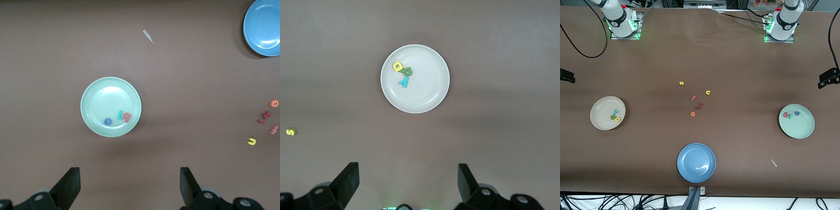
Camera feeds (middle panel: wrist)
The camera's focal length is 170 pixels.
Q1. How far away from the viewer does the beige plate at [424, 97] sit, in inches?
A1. about 20.4 in

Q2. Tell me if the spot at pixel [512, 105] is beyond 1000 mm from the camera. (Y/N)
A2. N

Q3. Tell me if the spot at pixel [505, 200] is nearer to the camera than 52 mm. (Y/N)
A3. N

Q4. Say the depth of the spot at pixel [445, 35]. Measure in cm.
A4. about 47.3 cm

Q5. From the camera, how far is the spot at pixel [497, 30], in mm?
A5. about 470 mm

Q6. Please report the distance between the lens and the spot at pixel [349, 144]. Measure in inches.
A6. about 22.7 in

